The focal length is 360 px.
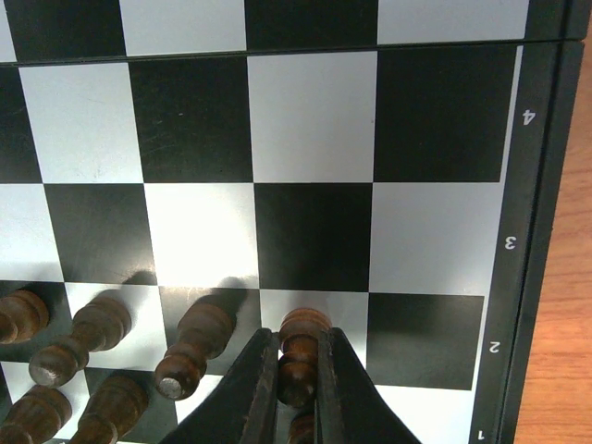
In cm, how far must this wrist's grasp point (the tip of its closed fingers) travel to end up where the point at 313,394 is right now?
1.6

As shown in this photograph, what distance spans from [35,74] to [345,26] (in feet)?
0.27

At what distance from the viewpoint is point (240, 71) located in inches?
3.55

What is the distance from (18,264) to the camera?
0.374 feet

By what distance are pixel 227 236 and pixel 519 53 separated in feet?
0.28

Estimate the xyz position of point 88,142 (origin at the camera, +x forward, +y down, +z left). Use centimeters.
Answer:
(10.0, -2.2, 5.8)

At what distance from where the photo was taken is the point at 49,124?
100 millimetres

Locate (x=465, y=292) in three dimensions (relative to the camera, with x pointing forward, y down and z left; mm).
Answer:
(99, 20, -47)

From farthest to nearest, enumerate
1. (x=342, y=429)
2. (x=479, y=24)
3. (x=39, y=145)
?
(x=39, y=145) → (x=479, y=24) → (x=342, y=429)

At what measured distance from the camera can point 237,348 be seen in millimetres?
113

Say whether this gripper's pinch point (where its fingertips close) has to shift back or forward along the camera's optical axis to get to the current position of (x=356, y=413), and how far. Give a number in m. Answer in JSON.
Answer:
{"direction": "back", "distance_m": 0.041}

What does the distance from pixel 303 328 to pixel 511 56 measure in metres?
0.08

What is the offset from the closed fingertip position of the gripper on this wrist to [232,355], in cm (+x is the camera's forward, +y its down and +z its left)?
(1.8, 0.8, 2.1)

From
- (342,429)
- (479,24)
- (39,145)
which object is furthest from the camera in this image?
(39,145)

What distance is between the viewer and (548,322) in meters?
0.12

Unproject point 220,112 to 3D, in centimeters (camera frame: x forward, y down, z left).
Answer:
(9.3, -2.8, 2.0)

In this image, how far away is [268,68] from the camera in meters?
0.09

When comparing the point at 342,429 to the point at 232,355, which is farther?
the point at 232,355

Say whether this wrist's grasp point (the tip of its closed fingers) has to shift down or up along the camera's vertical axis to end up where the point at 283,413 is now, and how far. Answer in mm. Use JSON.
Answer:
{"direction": "down", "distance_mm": 29}

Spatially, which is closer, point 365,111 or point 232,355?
point 365,111

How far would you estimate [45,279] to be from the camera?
0.375 feet

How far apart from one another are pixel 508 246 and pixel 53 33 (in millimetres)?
131

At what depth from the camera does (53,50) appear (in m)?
0.09

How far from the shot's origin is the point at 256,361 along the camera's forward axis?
0.07 m

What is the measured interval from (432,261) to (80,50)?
10.8 cm

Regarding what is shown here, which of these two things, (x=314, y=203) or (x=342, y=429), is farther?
(x=314, y=203)

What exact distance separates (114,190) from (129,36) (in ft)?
0.13
